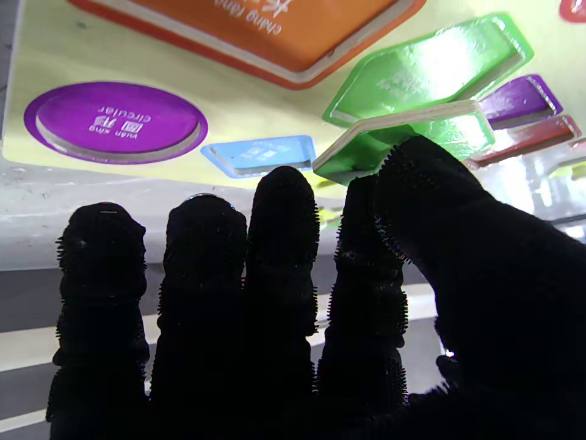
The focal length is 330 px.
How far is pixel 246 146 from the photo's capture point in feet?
0.41

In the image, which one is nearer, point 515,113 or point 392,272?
point 392,272

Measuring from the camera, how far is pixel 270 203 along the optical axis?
96 mm

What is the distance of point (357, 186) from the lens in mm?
115

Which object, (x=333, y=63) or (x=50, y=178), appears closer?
(x=333, y=63)

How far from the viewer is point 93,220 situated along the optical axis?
3.51 inches

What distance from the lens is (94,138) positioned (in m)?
0.10

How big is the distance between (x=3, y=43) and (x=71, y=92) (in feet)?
0.05

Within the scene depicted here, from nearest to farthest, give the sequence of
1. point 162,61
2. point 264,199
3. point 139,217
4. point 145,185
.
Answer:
point 162,61 < point 264,199 < point 145,185 < point 139,217

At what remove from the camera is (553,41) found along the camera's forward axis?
95 mm

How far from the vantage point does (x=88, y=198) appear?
0.16 metres

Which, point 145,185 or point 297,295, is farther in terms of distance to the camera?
point 145,185

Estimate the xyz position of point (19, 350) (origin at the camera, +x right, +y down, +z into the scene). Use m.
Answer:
(-0.286, 0.137, 0.318)

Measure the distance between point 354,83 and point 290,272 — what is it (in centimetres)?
5.6

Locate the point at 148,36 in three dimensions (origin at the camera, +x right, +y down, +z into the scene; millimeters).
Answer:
(-29, -36, 64)

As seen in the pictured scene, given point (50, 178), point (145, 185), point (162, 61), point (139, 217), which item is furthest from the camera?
point (139, 217)

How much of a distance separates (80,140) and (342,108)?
82 millimetres

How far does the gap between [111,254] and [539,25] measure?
0.13m

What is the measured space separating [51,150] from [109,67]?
0.05 metres

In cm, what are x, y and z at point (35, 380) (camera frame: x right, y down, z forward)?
(-27.3, 17.1, 32.4)

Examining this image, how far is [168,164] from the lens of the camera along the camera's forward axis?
0.13 m

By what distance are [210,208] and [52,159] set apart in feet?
0.21

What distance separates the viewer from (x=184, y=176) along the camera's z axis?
5.63 inches
